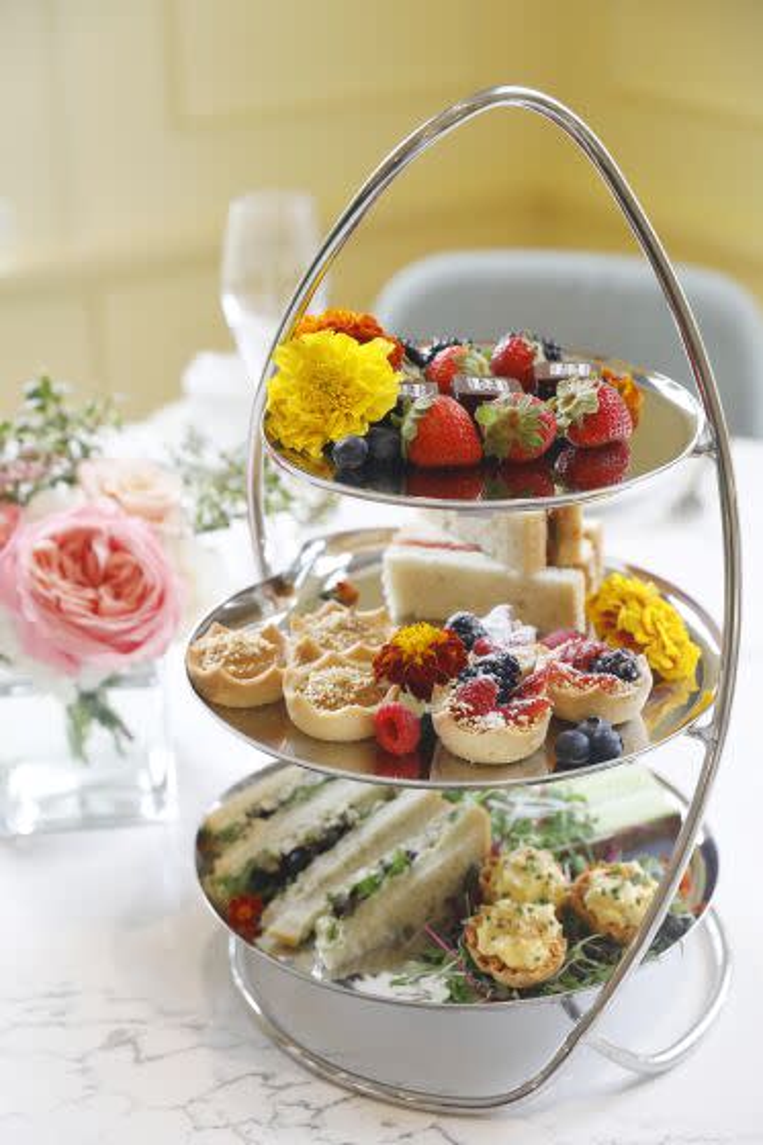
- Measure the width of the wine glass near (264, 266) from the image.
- The breadth of the wine glass near (264, 266) is about 6.3 centimetres.
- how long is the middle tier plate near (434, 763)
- The true length of the middle tier plate near (434, 763), not its pixel size, is 22.6 centimetres.
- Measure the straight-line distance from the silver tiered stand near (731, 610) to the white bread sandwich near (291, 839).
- The vector from the silver tiered stand near (731, 610) to the white bread sandwich near (291, 839) has a length of 26.1 centimetres.
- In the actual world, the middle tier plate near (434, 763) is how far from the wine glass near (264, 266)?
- The straight-line distance between the middle tier plate near (434, 763) and the wine glass near (264, 266) is 48.3 centimetres.
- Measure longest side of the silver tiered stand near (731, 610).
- Measured along its longest side, the silver tiered stand near (731, 610) is about 40.2 centimetres.
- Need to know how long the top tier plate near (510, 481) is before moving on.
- Tip to tip, the top tier plate near (510, 481) measures about 17.3 centimetres.
